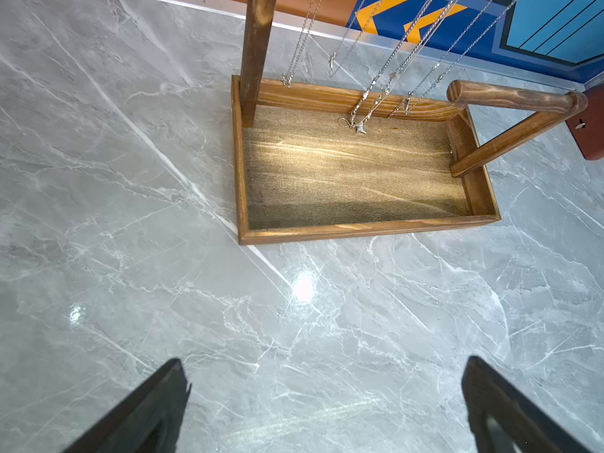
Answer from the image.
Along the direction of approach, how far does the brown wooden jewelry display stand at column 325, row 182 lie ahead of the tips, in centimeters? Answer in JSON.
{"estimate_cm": 23.1}
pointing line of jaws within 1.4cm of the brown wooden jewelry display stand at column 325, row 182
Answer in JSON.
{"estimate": false}
